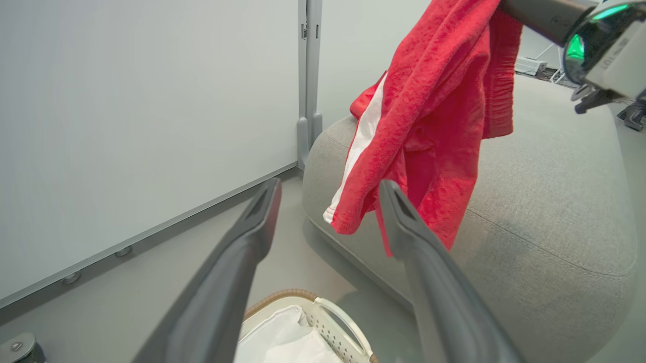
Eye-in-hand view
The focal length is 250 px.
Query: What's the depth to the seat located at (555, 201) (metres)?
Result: 0.333 meters
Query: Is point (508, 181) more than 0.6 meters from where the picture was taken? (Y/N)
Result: N
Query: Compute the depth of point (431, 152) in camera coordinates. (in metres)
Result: 0.239 meters
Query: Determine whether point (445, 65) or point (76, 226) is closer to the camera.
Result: point (445, 65)
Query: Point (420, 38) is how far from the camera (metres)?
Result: 0.213 meters
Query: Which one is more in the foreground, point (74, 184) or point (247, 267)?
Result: point (247, 267)
